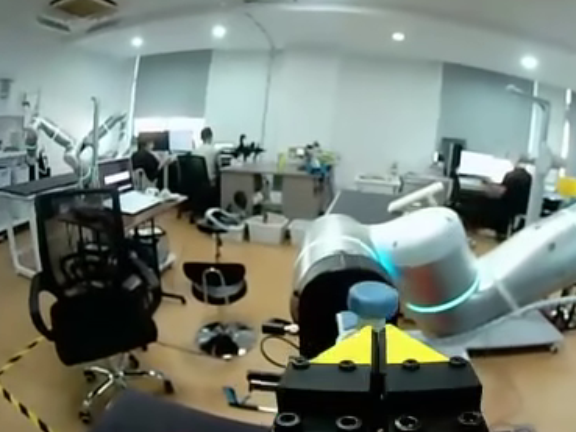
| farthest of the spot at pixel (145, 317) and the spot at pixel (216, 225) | The spot at pixel (216, 225). |
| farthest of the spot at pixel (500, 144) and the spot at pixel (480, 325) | The spot at pixel (500, 144). |
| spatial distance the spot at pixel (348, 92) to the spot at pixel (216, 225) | 3.27 meters. |
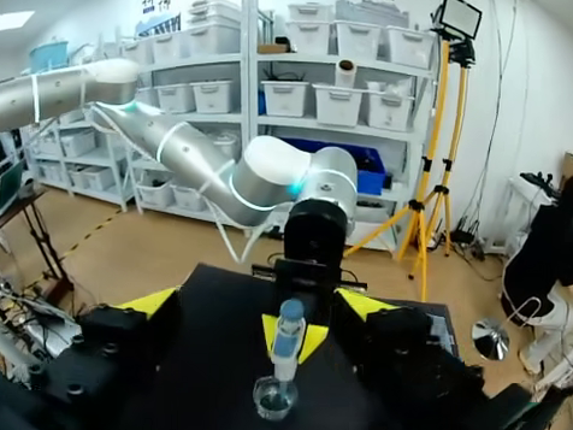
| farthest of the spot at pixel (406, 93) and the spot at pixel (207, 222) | The spot at pixel (207, 222). |
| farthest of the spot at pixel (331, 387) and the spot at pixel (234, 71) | The spot at pixel (234, 71). |
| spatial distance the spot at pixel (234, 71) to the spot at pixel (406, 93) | 1.36 meters. |
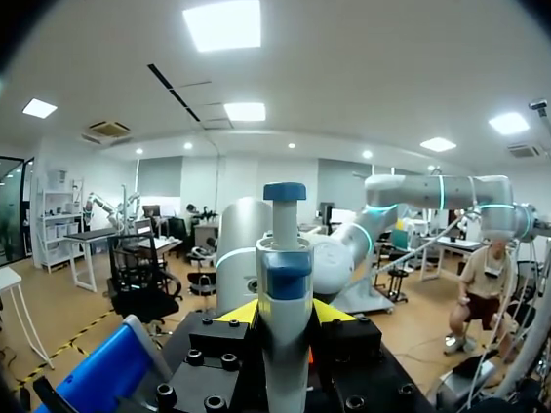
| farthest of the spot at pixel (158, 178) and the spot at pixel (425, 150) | The spot at pixel (158, 178). |
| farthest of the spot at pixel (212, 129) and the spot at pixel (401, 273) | The spot at pixel (212, 129). |
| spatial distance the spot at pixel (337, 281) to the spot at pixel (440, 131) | 3.82 meters. |
